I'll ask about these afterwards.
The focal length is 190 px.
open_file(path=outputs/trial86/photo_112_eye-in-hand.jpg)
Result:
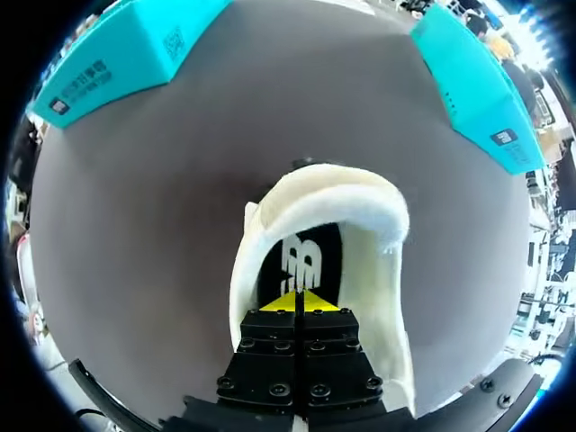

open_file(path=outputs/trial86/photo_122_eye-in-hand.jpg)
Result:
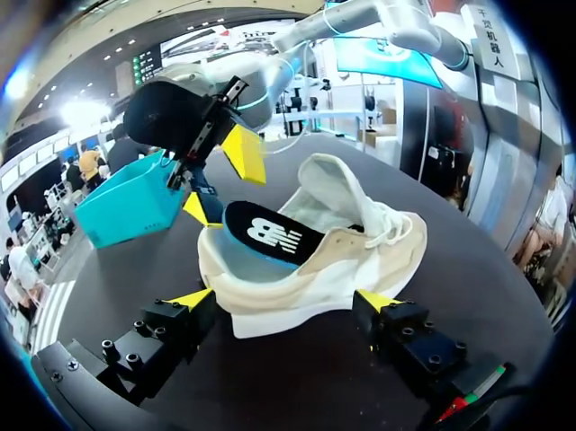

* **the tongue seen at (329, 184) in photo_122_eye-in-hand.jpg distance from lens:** 0.161 metres
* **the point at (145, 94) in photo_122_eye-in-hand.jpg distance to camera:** 0.104 metres
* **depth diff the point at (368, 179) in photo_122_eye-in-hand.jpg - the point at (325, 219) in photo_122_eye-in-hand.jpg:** 0.271 metres
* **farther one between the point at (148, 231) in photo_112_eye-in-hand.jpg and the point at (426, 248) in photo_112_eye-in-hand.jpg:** the point at (426, 248) in photo_112_eye-in-hand.jpg
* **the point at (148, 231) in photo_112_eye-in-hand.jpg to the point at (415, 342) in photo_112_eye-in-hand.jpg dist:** 0.349 metres
